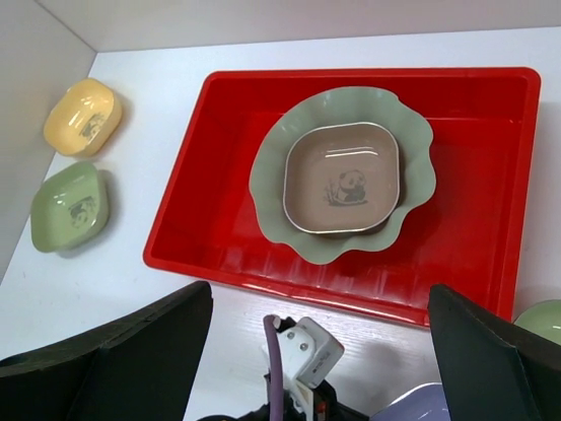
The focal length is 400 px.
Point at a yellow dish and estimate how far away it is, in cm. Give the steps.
Location: (86, 116)
Edge pixels: (58, 151), (109, 88)
Size in the image = sqrt((109 - 58)**2 + (151 - 88)**2) = 81 px
Physical size ~ 14.7 cm
Depth = focal length * physical size / size in the image = 400 * 14.7 / 81 = 72.6 cm
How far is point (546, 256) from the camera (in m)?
0.433
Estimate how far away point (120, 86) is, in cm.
74.0
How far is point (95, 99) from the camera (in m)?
0.722
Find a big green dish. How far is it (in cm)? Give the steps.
Location: (352, 103)
Edge pixels: (252, 195), (428, 152)
Size in the image = sqrt((428 - 252)**2 + (195 - 152)**2) = 181 px
Physical size ~ 21.5 cm
Depth = focal length * physical size / size in the image = 400 * 21.5 / 181 = 47.5 cm
